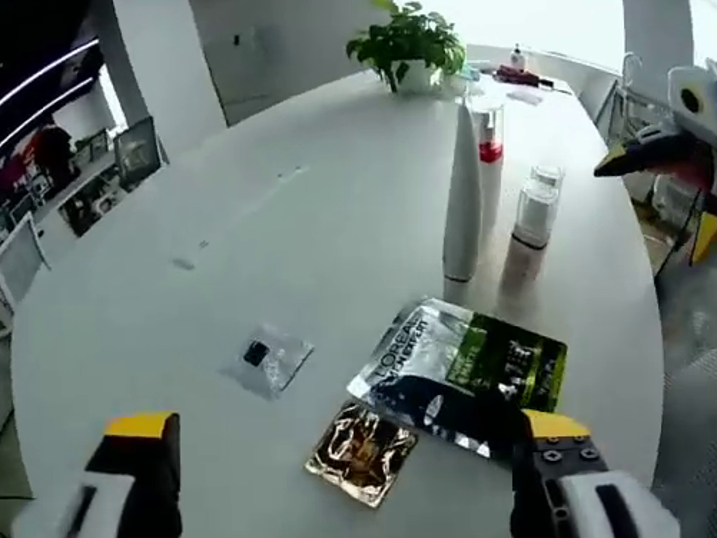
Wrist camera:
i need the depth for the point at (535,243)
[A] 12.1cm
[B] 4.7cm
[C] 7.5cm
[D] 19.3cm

D

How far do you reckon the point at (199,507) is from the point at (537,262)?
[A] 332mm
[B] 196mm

A

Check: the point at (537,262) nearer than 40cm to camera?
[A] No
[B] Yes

B

